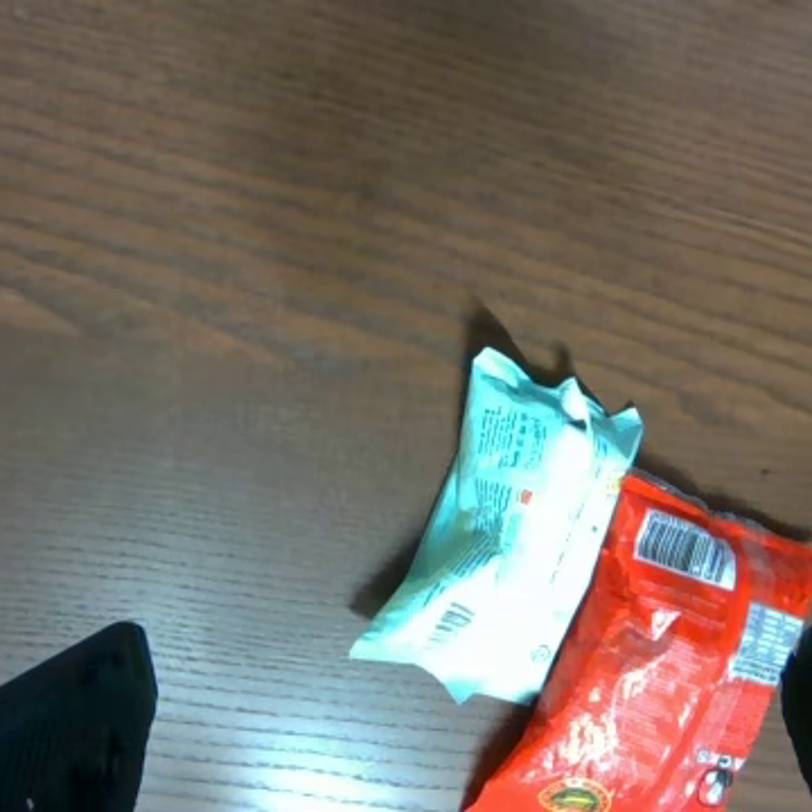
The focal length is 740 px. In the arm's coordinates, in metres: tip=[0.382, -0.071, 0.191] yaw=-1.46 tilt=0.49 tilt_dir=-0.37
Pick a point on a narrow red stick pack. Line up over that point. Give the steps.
Narrow red stick pack: pixel (634, 745)
Where the gripper would land: (337, 478)
Offset right in the picture ≈ 0.114 m
Offset up in the picture ≈ -0.104 m
Picture right, in the arm's axes = (cos(yaw), sin(yaw)) = (cos(-1.46), sin(-1.46)) = (0.111, -0.994)
Picture up, in the arm's axes = (-sin(yaw), cos(yaw)) = (0.994, 0.111)
Move = offset right * picture right + offset up * picture up = 0.114 * (0.111, -0.994) + (-0.104) * (0.994, 0.111) = (-0.091, -0.125) m
New position = tip + move = (0.382, -0.071) + (-0.091, -0.125) = (0.291, -0.196) m
Distance to move = sqrt((-0.091)^2 + (-0.125)^2) = 0.155 m
Already lined up (within 0.02 m)? 0.155 >= 0.02, so no
